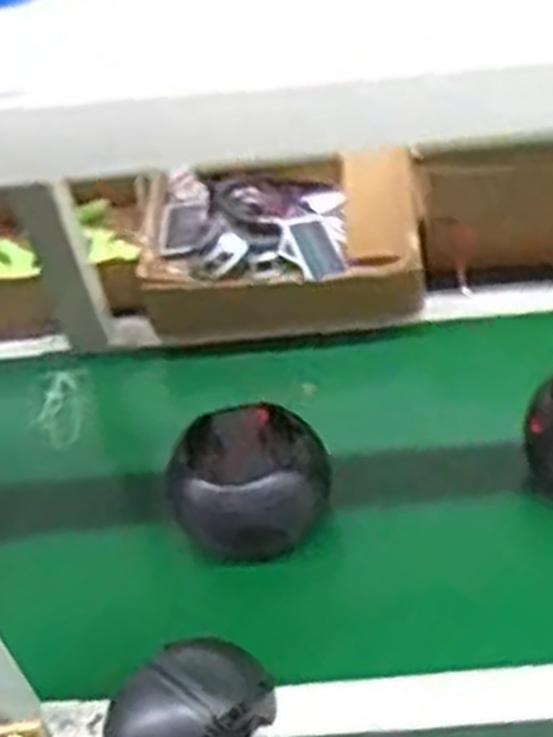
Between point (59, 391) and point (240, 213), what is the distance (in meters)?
0.272

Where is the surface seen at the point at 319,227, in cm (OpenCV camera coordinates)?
(4.8, -14.9, 118.3)

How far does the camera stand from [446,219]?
1.064 meters

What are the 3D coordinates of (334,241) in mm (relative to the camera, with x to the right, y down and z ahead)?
(65, -135, 1181)

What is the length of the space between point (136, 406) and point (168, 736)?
1.581 ft

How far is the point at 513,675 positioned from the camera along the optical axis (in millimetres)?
770

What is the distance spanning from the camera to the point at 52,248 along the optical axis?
107.6cm

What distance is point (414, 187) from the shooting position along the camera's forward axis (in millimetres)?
1071

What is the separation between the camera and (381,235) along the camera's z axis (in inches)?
43.26

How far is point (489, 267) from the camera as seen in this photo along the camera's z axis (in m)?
1.083

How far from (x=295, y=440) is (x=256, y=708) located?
0.686 ft

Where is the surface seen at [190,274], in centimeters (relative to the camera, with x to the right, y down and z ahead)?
(-8.4, -9.2, 111.3)

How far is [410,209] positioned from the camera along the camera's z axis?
1081 millimetres

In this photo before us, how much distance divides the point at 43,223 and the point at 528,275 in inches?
18.67

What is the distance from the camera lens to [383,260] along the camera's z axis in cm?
109.1

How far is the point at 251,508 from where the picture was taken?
849 mm

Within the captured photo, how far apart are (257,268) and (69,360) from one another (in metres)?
0.216
